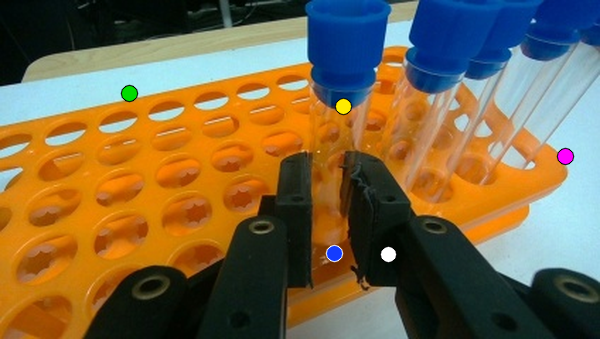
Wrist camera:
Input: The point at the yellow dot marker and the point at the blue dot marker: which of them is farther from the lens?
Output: point at the blue dot marker
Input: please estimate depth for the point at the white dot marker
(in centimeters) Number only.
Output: 7.7
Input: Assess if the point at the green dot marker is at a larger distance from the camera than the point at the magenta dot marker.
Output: Yes
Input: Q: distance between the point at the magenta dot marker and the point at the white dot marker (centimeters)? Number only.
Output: 19.9
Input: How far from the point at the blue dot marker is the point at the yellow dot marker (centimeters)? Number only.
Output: 4.4
